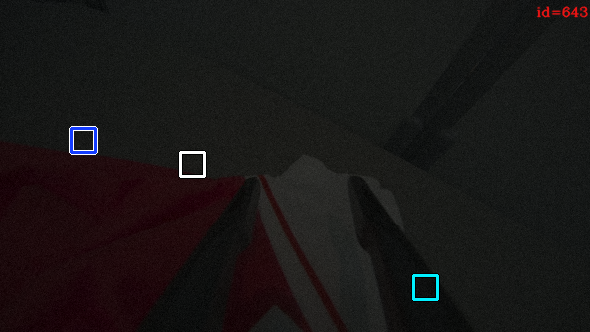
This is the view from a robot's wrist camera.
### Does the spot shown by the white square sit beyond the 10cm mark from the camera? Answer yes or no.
Yes

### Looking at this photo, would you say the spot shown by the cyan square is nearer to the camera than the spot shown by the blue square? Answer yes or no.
Yes

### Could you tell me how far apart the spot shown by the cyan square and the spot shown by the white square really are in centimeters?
17.0cm

